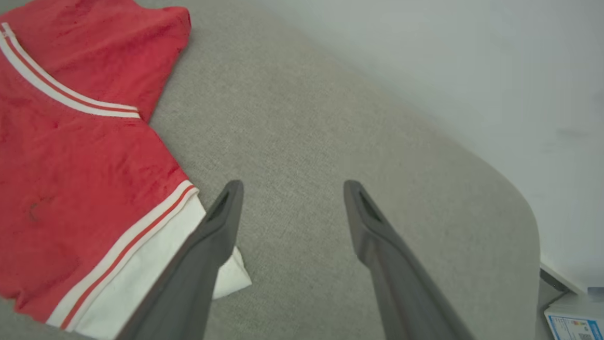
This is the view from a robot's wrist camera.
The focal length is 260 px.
Of the two, point column 495, row 112 and point column 498, row 246, the farther is point column 495, row 112.
In camera coordinates, point column 424, row 140 has a depth of 13.8 inches.
Measured in 3D, the distance from point column 97, row 111 to point column 424, row 140 is 14.6 inches.
